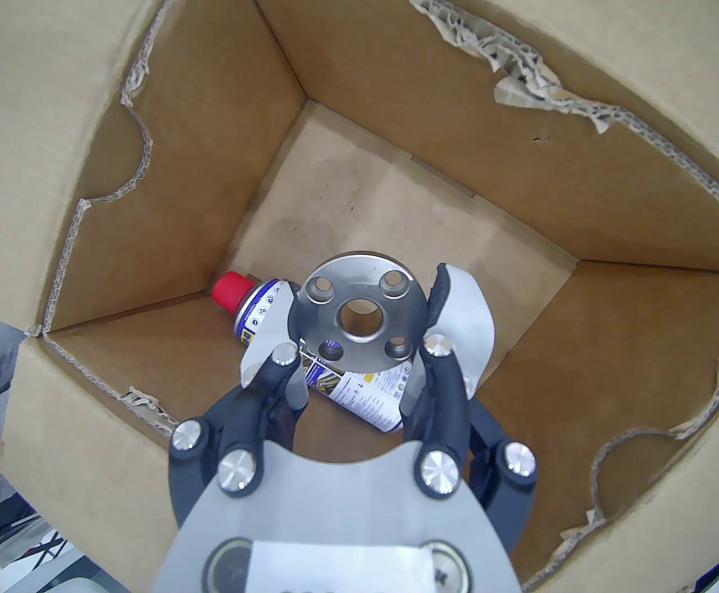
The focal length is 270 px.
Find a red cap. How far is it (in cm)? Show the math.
Position in the image: (230, 286)
Endpoints: (220, 305), (241, 275)
Size in the image = sqrt((241 - 220)^2 + (305 - 275)^2) = 37 px
Real size ≈ 3.1 cm
Depth = focal length * real size / size in the image = 270 * 3.1 / 37 = 22.6 cm
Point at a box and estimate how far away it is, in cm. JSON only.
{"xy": [505, 185], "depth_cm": 18.7}
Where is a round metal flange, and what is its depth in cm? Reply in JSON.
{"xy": [358, 320], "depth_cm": 12.5}
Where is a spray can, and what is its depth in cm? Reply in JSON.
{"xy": [342, 382], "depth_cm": 20.9}
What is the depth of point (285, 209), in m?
0.262
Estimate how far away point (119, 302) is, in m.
0.180
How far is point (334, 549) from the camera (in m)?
0.043
